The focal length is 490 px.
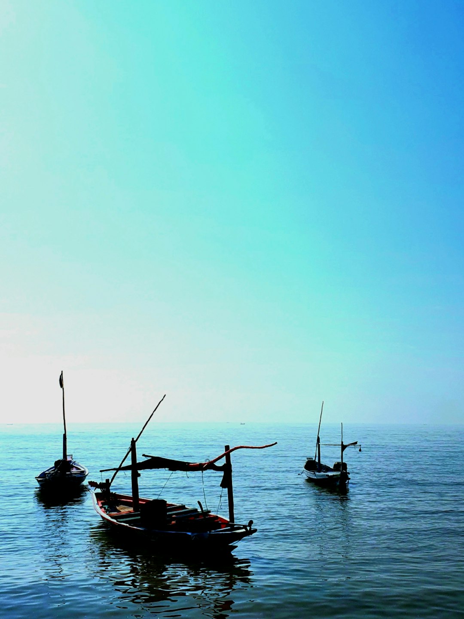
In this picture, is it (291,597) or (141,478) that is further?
(141,478)

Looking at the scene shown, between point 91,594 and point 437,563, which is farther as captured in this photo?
point 437,563

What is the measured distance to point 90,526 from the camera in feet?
105

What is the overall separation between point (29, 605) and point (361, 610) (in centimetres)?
1205

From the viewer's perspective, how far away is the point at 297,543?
27.0 metres

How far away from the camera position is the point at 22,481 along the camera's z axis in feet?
183

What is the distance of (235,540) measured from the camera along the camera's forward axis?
2259cm

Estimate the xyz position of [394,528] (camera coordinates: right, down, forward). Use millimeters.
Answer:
(10399, 13970, 31016)

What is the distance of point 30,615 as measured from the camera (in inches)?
665

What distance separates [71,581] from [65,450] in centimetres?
2975

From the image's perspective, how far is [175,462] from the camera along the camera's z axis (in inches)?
1009

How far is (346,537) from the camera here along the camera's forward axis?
93.6 feet

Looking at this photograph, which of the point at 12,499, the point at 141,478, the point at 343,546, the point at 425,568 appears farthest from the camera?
the point at 141,478

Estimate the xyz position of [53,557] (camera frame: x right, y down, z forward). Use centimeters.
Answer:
(-903, 1250, 2447)

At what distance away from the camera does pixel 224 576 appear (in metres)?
20.9

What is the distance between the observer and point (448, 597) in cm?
1850

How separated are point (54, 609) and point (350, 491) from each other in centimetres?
3633

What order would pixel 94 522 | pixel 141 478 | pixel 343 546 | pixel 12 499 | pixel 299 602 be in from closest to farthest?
1. pixel 299 602
2. pixel 343 546
3. pixel 94 522
4. pixel 12 499
5. pixel 141 478

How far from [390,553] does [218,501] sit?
21.8 m

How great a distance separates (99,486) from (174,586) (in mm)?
16336

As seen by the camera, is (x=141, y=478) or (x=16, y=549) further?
(x=141, y=478)

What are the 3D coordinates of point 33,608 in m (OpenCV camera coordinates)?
(-7.14, 10.78, 17.47)

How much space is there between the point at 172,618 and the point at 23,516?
2394 cm
